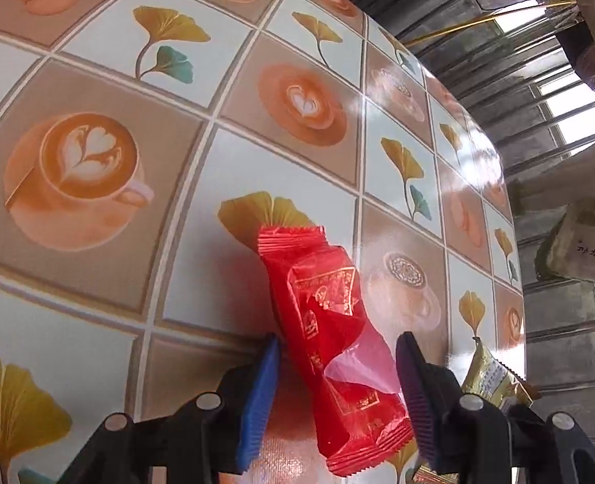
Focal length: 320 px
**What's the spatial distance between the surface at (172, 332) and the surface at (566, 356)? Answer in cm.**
105.9 centimetres

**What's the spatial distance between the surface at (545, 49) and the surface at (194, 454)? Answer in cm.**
177.6 centimetres

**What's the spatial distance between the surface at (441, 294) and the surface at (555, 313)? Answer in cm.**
78.8 centimetres

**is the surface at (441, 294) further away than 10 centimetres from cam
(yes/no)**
yes

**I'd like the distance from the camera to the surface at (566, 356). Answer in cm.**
65.6 centimetres

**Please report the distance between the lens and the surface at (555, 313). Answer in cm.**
67.0 centimetres

